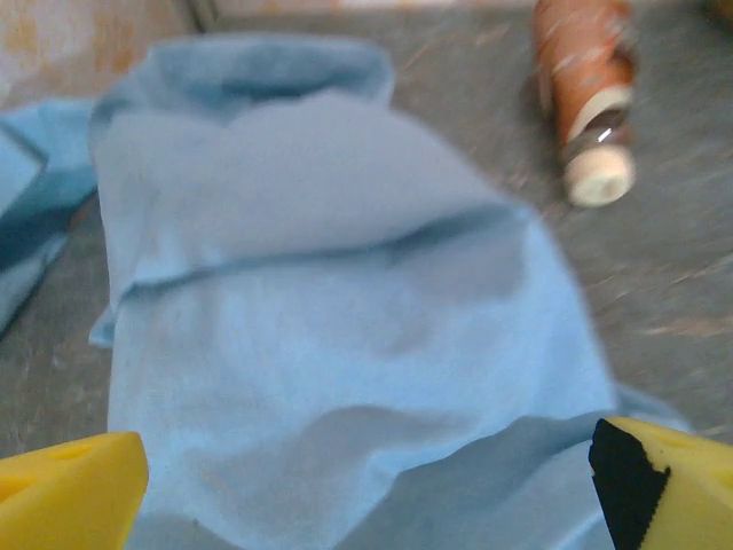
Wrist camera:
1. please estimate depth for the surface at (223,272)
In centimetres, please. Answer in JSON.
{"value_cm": 16.0}
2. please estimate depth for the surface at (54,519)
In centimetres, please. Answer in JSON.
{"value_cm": 6.9}
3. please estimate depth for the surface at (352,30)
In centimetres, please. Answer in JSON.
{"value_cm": 41.6}
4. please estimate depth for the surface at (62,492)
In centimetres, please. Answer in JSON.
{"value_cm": 7.1}
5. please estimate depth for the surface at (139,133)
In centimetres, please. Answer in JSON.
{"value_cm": 19.4}
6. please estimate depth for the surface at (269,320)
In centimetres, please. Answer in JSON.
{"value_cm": 15.5}
